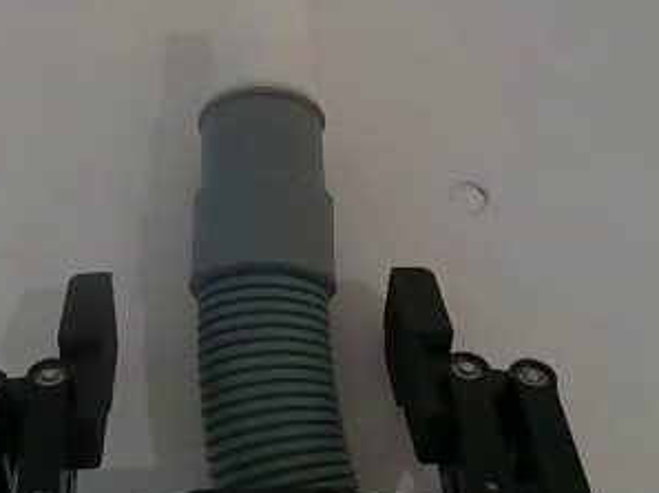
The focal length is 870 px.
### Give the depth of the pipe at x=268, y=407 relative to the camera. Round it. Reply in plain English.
The camera is separated from the pipe at x=268, y=407 by 0.14 m.

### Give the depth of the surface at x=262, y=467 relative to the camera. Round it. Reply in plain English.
The camera is separated from the surface at x=262, y=467 by 0.14 m.

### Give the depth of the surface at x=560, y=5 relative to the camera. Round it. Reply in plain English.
The camera is separated from the surface at x=560, y=5 by 0.21 m.

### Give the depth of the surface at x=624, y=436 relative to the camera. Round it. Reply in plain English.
The camera is separated from the surface at x=624, y=436 by 0.17 m.

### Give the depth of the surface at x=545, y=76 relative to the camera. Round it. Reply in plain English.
The camera is separated from the surface at x=545, y=76 by 0.20 m.

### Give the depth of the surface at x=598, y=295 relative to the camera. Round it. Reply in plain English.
The camera is separated from the surface at x=598, y=295 by 0.18 m.

